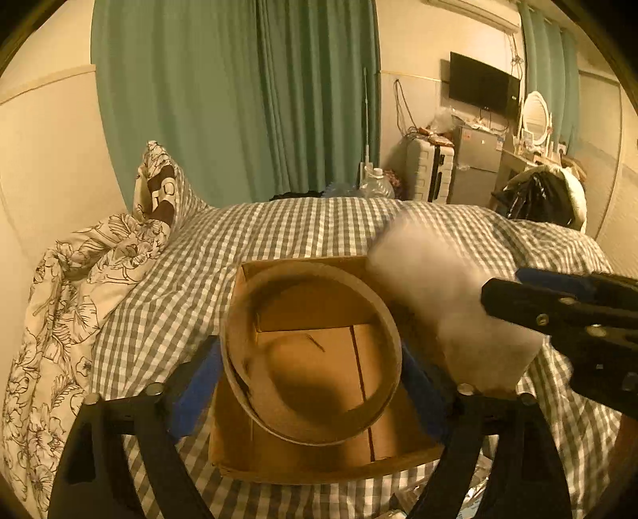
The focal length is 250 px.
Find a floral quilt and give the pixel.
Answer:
[76,287]

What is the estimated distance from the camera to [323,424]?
9.8cm

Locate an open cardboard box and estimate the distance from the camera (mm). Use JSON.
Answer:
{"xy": [319, 467], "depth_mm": 177}

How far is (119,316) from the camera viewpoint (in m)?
0.259

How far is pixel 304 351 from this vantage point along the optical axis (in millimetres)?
275

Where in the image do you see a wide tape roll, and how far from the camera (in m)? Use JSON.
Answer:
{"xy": [239, 339], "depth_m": 0.110}

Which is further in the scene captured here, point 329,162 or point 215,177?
point 329,162

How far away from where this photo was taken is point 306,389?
239mm

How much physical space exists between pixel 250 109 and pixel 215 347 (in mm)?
1758

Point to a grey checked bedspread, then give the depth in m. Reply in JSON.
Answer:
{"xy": [279, 235], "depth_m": 0.436}

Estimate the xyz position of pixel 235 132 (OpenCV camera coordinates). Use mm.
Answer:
(-425, -806, 1193)

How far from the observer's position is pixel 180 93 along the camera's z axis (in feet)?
2.198

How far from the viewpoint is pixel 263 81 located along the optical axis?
1486 mm

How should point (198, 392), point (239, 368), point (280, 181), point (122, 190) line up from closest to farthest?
point (198, 392) → point (239, 368) → point (122, 190) → point (280, 181)

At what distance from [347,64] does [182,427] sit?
86.43 inches

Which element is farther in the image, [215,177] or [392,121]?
[392,121]

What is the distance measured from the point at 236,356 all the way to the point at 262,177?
6.093ft

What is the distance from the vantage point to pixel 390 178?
5.444 feet

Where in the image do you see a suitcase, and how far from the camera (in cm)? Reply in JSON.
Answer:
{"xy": [431, 167], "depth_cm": 141.8}

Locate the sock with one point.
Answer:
(447, 295)

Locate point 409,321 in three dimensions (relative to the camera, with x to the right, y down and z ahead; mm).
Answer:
(126, 61, 288)

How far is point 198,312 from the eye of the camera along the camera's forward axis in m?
0.313

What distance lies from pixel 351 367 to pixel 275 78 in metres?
2.114
